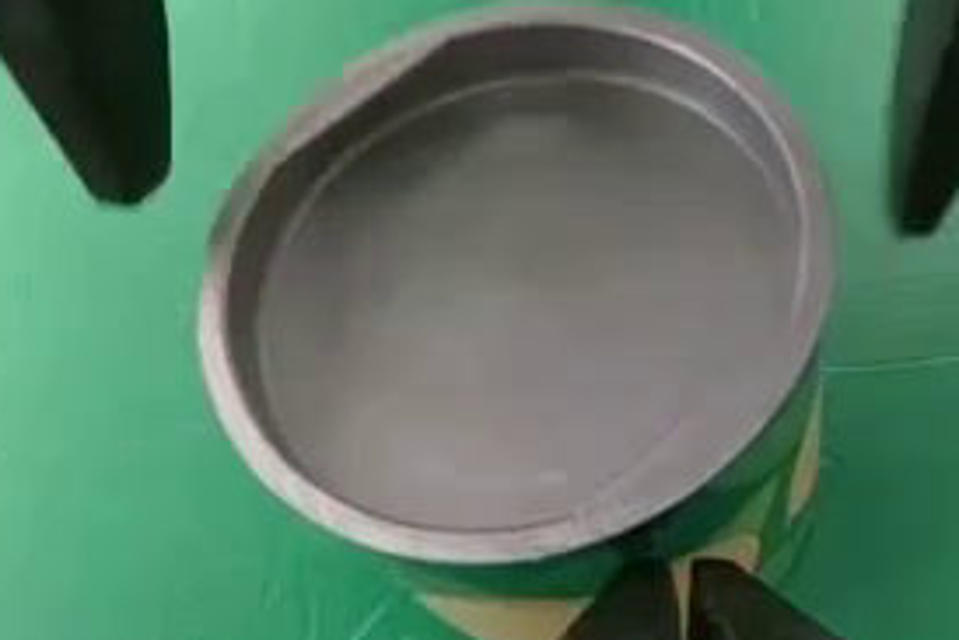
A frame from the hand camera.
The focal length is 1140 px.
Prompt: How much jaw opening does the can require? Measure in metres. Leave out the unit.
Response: 0.057

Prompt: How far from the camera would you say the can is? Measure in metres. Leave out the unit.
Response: 0.110

